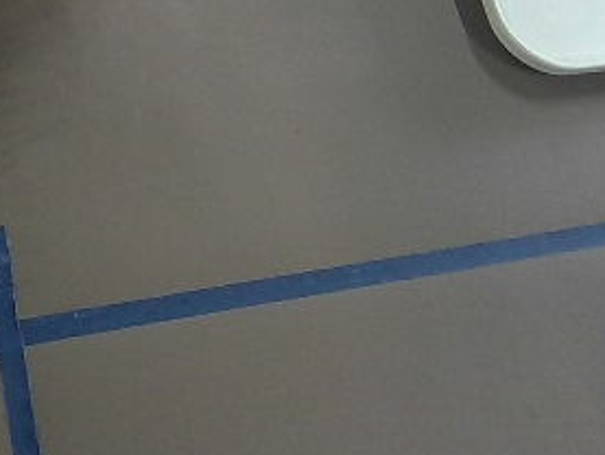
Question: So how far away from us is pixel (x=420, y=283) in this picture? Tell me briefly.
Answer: Roughly 43.2 cm.

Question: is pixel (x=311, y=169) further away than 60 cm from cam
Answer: Nope.

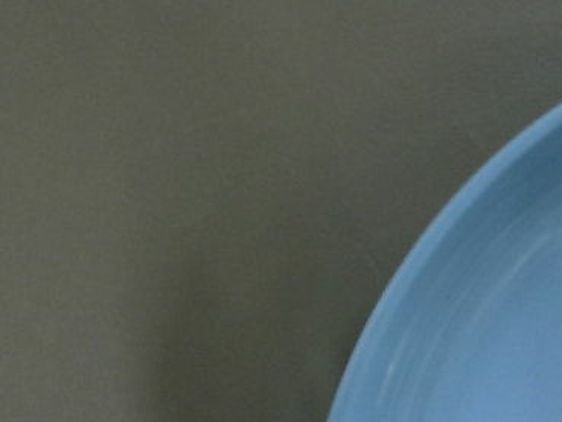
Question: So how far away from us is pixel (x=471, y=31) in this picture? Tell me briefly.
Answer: Roughly 15.0 cm.

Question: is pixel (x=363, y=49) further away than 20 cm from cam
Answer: Nope.

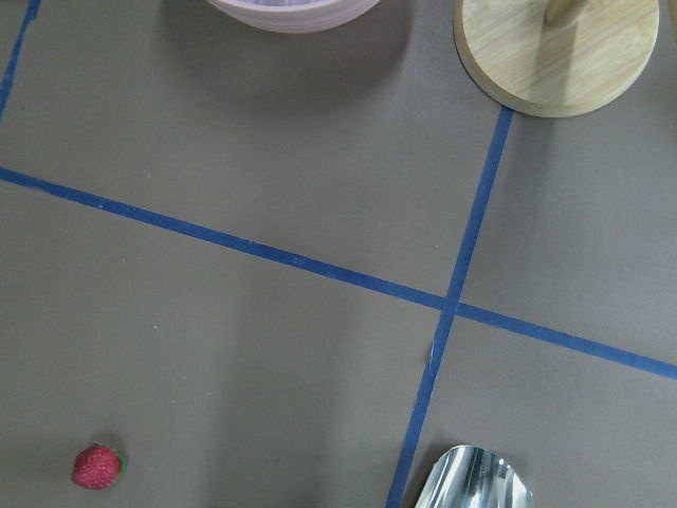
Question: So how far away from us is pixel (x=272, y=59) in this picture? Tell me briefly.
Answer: Roughly 39.1 cm.

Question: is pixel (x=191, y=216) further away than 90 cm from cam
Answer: Nope.

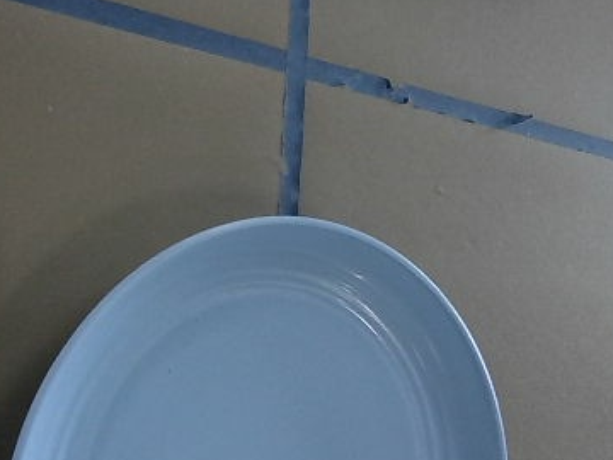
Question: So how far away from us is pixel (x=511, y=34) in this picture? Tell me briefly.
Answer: Roughly 40.3 cm.

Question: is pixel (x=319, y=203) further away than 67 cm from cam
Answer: Nope.

